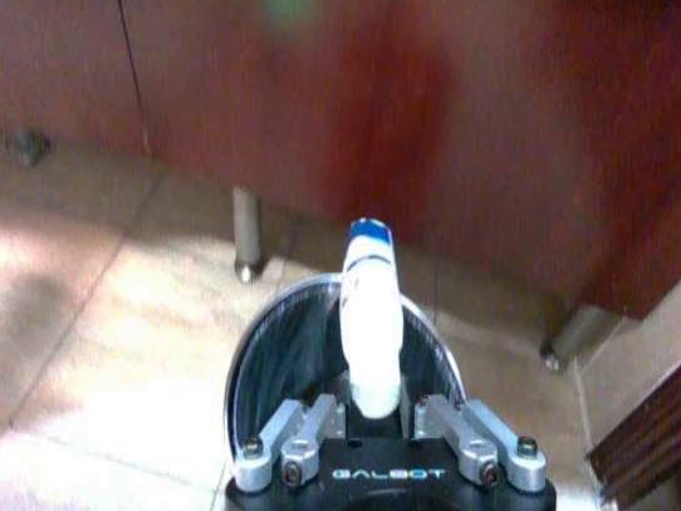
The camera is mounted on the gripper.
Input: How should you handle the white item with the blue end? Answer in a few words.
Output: Grip it gently, without squeezing hard.
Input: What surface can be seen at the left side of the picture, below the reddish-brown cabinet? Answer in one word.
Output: Floor
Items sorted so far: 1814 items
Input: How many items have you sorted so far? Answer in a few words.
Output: 1814 items so far
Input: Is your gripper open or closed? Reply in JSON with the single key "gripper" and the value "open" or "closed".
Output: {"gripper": "closed"}
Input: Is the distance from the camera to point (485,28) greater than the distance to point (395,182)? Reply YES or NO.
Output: NO
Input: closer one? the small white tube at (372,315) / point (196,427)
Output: The small white tube at (372,315)
